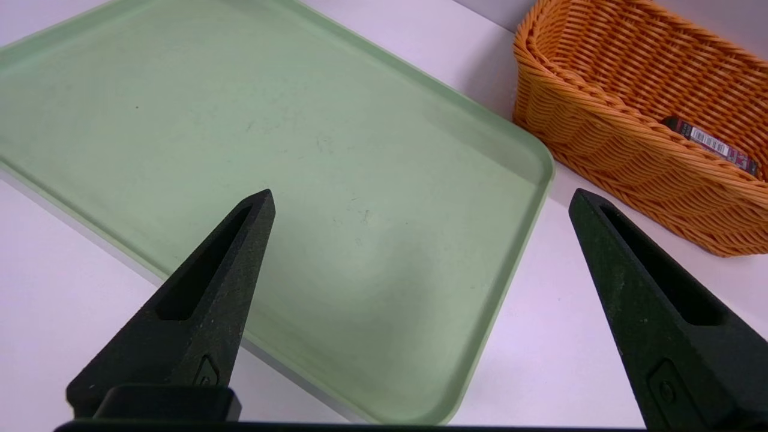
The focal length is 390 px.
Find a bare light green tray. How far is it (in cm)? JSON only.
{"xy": [299, 120], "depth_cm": 30.7}
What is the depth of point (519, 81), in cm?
31.0
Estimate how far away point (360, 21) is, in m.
0.396
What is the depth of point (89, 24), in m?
0.304
